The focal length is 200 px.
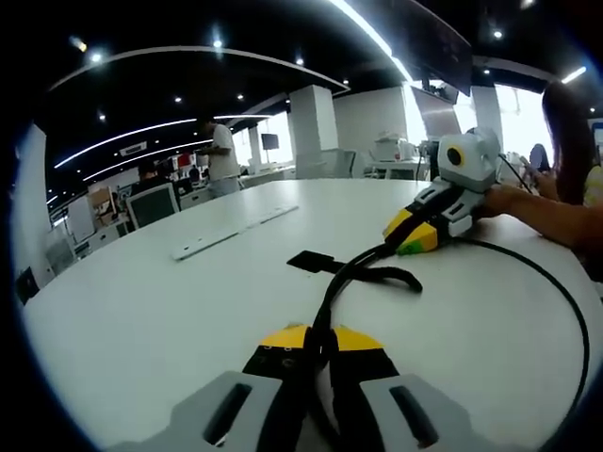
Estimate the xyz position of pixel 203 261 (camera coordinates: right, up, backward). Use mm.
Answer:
(-161, -41, -247)

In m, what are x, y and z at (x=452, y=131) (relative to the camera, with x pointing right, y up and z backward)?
(0.612, 0.459, -0.665)

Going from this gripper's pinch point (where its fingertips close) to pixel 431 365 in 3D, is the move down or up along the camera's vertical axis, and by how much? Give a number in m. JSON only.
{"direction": "down", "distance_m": 0.027}

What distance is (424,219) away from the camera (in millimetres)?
219

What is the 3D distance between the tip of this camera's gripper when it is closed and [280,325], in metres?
0.032

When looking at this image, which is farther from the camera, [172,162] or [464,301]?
[172,162]

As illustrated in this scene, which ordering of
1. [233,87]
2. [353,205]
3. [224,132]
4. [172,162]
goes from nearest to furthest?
[353,205] < [224,132] < [233,87] < [172,162]

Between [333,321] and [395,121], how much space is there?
4.624 m

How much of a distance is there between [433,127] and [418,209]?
64.5 cm

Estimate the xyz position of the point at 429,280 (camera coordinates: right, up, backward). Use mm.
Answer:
(101, -43, -157)

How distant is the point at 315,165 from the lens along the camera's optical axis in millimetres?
1806

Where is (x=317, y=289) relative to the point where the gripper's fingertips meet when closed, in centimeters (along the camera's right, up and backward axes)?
(0.2, 0.0, -4.7)

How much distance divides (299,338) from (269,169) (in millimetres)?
3244

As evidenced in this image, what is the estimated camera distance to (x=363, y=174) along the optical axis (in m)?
3.889

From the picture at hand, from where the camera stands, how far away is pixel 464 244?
0.202m

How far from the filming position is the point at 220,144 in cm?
174.1

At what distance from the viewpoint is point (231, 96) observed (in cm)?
331.6

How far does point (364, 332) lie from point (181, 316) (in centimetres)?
16.0

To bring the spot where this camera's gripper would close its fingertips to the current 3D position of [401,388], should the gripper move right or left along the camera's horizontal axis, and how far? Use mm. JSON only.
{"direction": "right", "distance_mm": 32}

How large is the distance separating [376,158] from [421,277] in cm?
224.4

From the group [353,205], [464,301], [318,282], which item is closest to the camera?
[464,301]

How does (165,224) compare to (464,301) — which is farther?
(165,224)

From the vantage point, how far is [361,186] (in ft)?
2.077

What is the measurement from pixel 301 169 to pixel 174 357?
1.910m

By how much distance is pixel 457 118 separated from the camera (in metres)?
0.692

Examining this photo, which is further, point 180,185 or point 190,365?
point 180,185

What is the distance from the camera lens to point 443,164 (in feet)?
0.689
